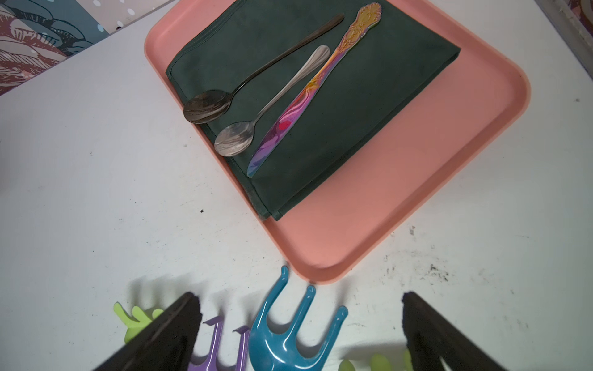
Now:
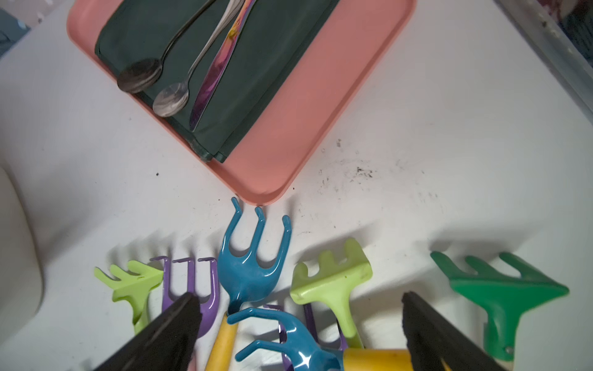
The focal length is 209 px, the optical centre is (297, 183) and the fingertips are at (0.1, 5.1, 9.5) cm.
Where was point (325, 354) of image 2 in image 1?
out of view
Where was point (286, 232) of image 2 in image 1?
[335, 319]
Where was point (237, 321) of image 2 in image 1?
out of view
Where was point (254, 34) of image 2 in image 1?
[335, 93]
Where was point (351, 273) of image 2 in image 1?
out of view
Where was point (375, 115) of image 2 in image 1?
[461, 209]
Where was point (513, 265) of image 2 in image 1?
out of view
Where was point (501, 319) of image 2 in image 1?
out of view
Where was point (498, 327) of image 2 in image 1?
out of view
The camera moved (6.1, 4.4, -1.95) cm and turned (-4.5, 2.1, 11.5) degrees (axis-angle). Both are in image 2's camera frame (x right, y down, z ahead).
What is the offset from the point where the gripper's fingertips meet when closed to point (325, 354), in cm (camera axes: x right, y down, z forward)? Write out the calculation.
Match in image 1: out of view, so can't triangulate
Depth ≈ 18.4 cm
Right of the camera ≈ 2.5 cm
Down from the camera ≈ 14.1 cm
From the fingertips = (right, down, depth) − fingertips = (2.5, 14.1, 18.4) − (0.1, 5.1, 9.5) = (2.4, 9.0, 8.9) cm
Between the fingers? no
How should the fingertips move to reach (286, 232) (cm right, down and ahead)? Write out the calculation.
Match in image 1: (335, 319)
Lens distortion: small
Without the rotation = (335, 319) rotated by (4.5, -2.1, -11.5) degrees = (349, 287)
Disparity in x = 349 − 286 = 63 px
Pixels from centre = 349 − 297 = 52 px
Depth = (focal length × move right − pixels from centre × move ahead) ÷ disparity = (209 × 6.1 − 52 × (-1.95)) ÷ 63 = (1274.9 − (-101.4)) ÷ 63 = 1376.3 ÷ 63 = 21.8 cm
Right of the camera ≈ -1.2 cm
Down from the camera ≈ 4.7 cm
From the fingertips = (right, down, depth) − fingertips = (-1.2, 4.7, 21.8) − (0.1, 5.1, 9.5) = (-1.3, -0.4, 12.3) cm
Between the fingers? no
